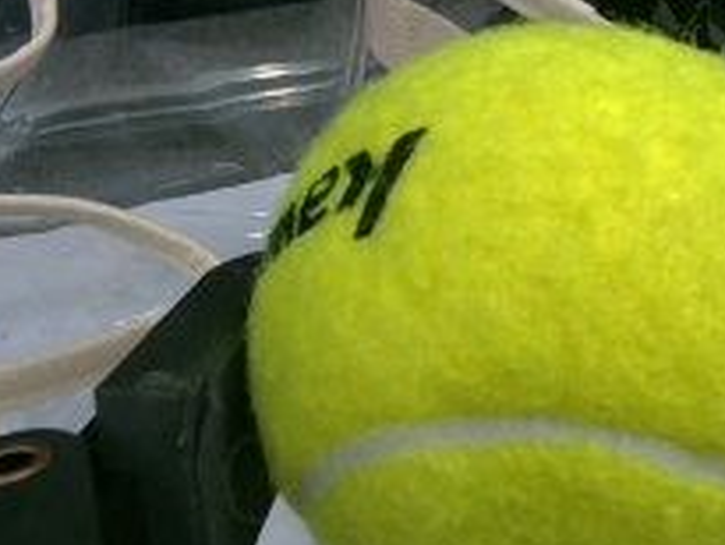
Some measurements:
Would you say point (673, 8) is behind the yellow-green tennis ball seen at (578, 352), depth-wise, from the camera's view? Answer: Yes
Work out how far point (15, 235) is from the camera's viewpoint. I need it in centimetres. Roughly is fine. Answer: Relative to the camera, point (15, 235) sits at a depth of 39 cm.
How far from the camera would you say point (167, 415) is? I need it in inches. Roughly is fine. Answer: From where the picture was taken, point (167, 415) is about 3 in away.
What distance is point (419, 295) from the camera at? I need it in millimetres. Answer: Relative to the camera, point (419, 295) sits at a depth of 61 mm.
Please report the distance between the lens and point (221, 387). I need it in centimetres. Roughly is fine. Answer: The distance from the camera to point (221, 387) is 8 cm.
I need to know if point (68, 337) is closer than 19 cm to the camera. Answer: No
